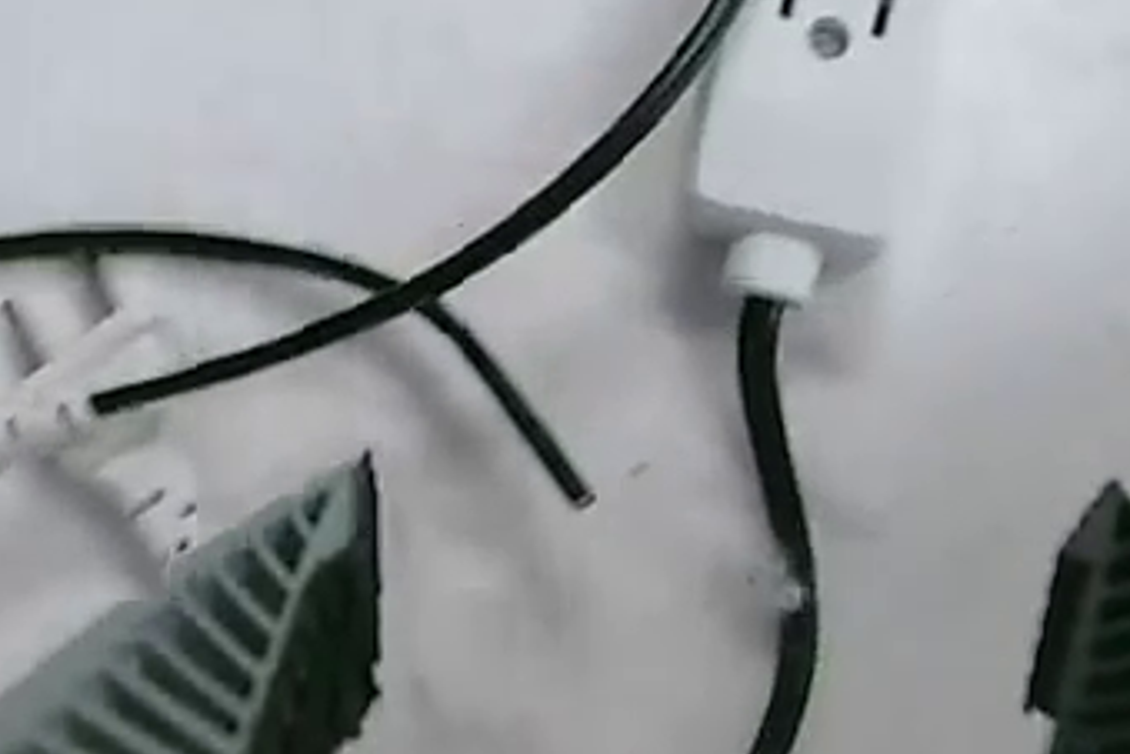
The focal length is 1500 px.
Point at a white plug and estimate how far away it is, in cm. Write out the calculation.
Location: (821, 75)
Edge pixels: (717, 61), (921, 114)
Apparent size = √((921 − 717)² + (114 − 61)²) = 211 px
Physical size ≈ 2.6 cm
Depth = focal length × physical size / apparent size = 1500 × 2.6 / 211 = 18.5 cm
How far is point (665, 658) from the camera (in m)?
0.19
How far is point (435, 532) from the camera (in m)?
0.20
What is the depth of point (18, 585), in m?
0.21
